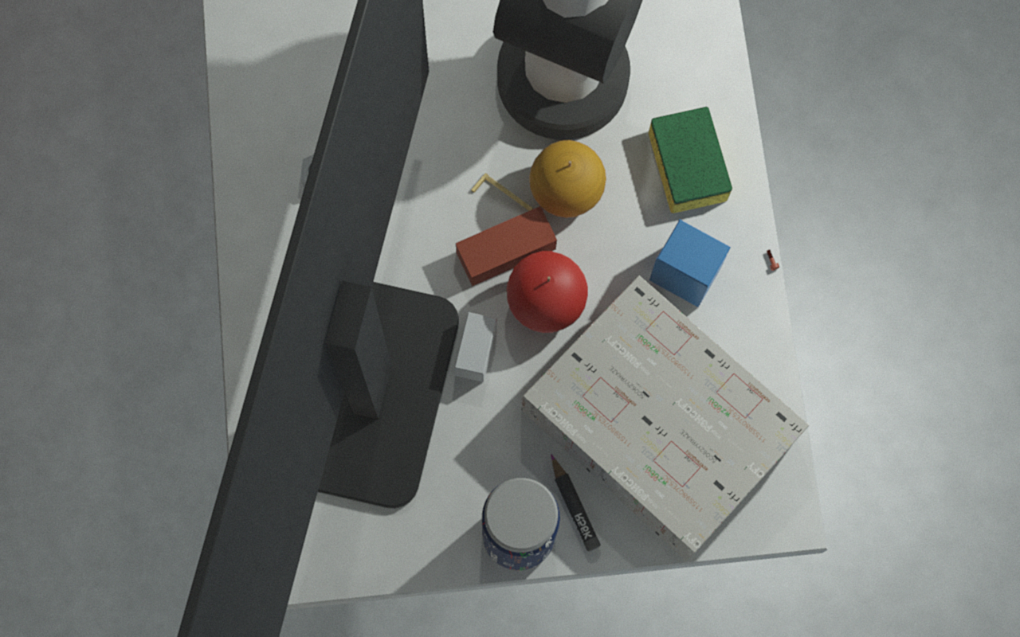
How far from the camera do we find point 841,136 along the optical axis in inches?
101.45

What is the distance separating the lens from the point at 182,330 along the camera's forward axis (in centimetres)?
247.0

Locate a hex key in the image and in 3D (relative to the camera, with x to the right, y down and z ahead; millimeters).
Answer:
[501, 189], at (-9, -134, 1583)

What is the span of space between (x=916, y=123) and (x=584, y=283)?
4.196ft

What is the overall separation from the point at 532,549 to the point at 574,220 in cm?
38.2

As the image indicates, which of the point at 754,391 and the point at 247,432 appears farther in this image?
the point at 754,391

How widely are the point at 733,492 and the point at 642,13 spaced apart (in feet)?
1.76

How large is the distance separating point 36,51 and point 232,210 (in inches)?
47.20

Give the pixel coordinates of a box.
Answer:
(662, 417)

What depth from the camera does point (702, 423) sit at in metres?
1.46

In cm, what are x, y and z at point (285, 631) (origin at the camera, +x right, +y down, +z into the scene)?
(-34.3, 48.0, 234.1)

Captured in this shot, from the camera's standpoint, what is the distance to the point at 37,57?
259.9cm

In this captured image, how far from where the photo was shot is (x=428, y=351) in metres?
1.53

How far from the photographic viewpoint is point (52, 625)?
92.11 inches

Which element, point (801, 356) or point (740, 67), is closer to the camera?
point (740, 67)

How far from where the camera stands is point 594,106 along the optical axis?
157.6 centimetres

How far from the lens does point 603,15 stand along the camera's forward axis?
1.41m

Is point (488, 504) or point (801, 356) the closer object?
point (488, 504)

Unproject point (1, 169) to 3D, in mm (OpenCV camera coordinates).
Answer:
(-844, -247, 2542)
